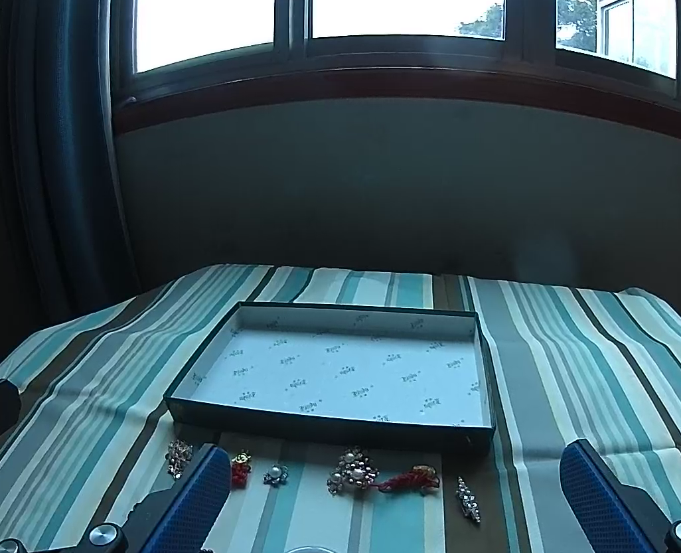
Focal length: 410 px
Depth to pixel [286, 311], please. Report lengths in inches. 21.7
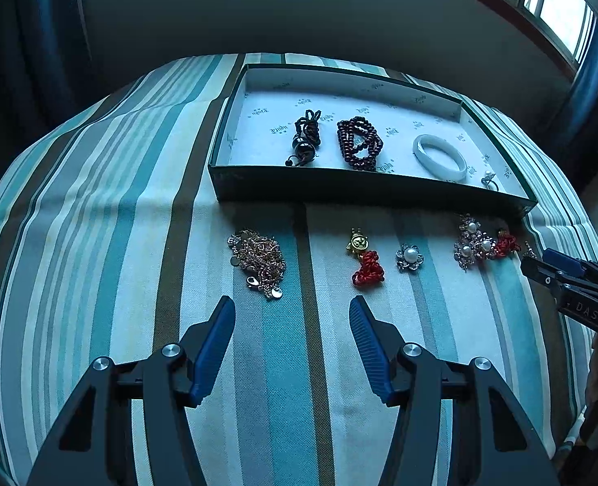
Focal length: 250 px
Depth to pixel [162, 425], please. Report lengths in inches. 1.7
